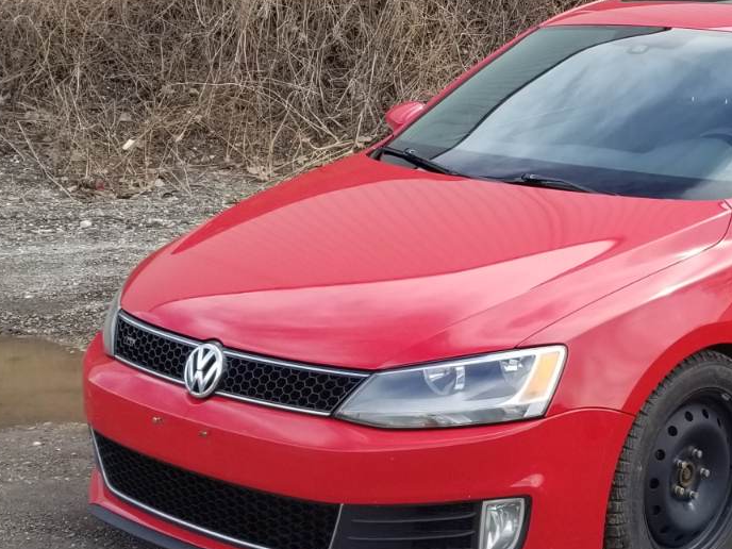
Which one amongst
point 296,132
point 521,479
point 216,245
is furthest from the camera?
point 296,132

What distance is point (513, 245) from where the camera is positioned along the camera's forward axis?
451 cm

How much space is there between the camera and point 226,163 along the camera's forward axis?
1027 centimetres

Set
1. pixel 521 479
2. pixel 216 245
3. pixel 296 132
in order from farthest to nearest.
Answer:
pixel 296 132, pixel 216 245, pixel 521 479

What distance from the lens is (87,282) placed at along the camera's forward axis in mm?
8126

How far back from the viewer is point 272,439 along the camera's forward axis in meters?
4.20

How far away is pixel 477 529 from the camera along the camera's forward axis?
415 cm

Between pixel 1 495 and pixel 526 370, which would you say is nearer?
pixel 526 370

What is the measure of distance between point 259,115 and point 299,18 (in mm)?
795

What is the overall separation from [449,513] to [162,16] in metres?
7.47

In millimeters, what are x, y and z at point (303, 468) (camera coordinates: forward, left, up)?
(4156, 146, -472)

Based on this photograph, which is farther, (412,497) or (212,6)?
(212,6)

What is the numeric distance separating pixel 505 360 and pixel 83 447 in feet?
7.53

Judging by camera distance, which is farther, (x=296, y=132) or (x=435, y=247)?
(x=296, y=132)

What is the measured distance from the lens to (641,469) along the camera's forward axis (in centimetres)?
424

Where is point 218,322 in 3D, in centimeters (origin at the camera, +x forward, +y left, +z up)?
(446, 37, -13)

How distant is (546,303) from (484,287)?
177mm

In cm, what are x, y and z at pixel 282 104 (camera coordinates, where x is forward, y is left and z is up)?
(1059, 50, 105)

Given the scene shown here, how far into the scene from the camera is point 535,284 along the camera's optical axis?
14.0 feet

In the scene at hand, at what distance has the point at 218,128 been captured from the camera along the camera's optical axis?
34.5 feet

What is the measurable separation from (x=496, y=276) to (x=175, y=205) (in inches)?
214

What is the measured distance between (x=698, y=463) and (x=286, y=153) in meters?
6.13

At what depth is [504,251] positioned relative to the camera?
4.48 metres
